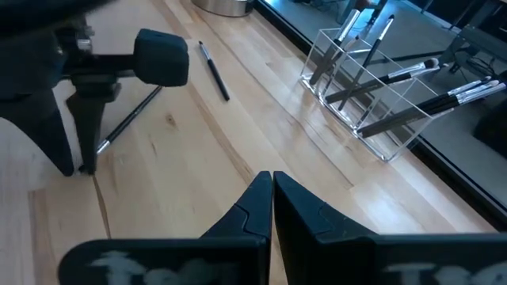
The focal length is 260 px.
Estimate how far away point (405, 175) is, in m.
0.312
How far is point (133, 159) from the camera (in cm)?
23.8
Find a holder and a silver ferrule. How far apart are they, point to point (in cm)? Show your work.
Holder: pixel (375, 104), depth ≈ 30.6 cm
Silver ferrule: pixel (354, 14), depth ≈ 35.5 cm
Offset across the image ≈ 13.2 cm
Depth offset = 35.5 − 30.6 = 4.9 cm
Distance = √(offset across the image² + depth offset²) = √(13.2² + 4.9²) = 14.1 cm
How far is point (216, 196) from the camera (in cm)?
23.3
